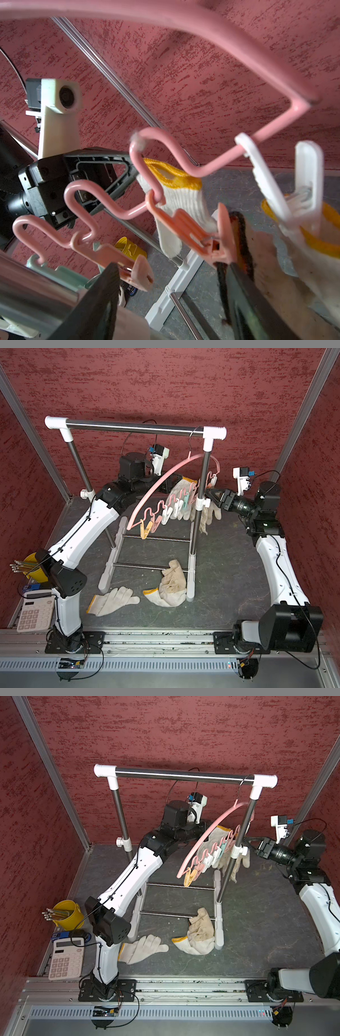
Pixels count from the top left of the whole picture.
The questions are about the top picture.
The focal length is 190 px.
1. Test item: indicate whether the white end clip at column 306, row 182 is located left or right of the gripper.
right
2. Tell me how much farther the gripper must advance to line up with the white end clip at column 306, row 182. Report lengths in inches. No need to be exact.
1
